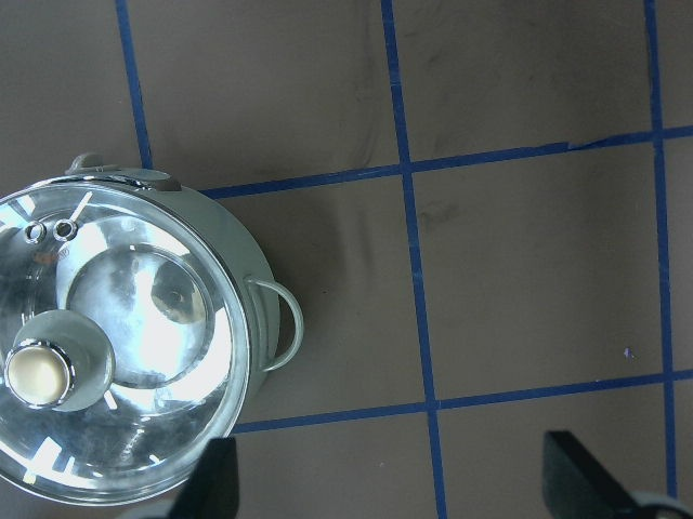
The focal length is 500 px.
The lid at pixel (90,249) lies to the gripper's left.
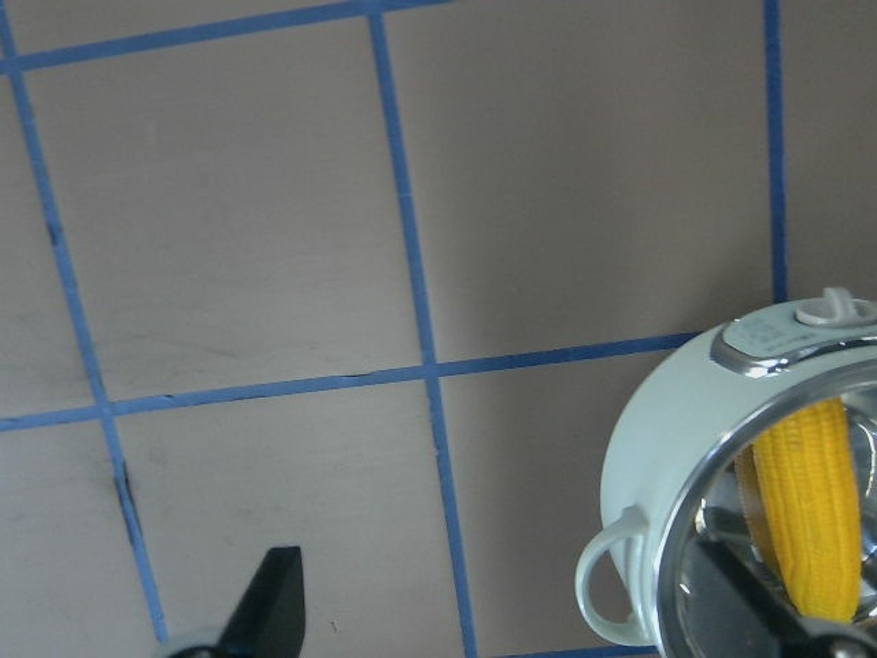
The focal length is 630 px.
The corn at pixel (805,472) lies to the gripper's right.
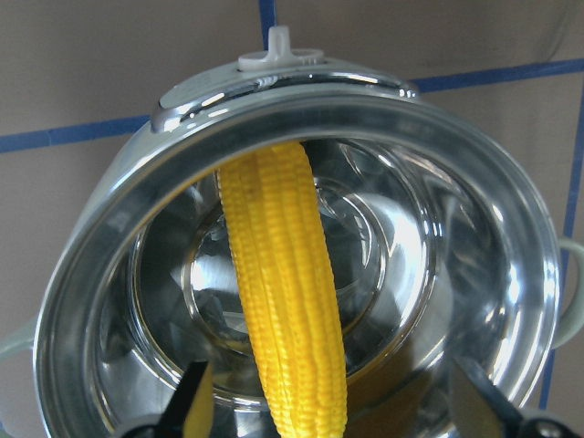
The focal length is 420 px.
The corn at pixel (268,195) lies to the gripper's left.
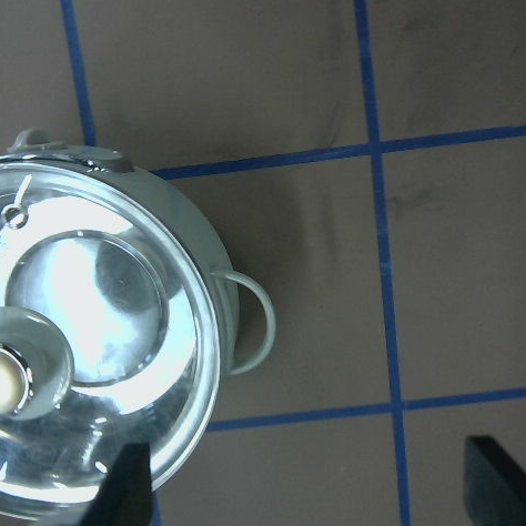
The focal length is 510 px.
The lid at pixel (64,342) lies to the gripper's left.
